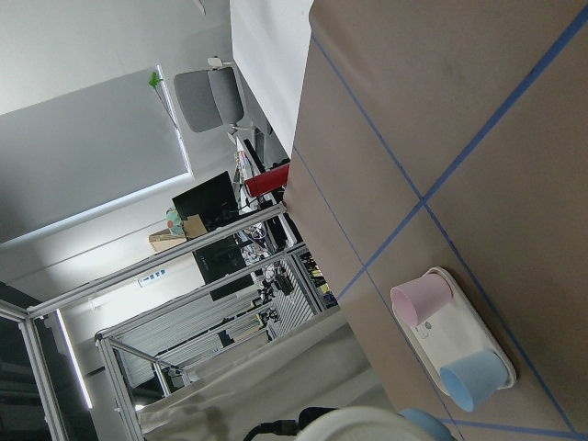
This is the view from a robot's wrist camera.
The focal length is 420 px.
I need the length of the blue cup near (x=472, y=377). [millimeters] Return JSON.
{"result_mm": 105}
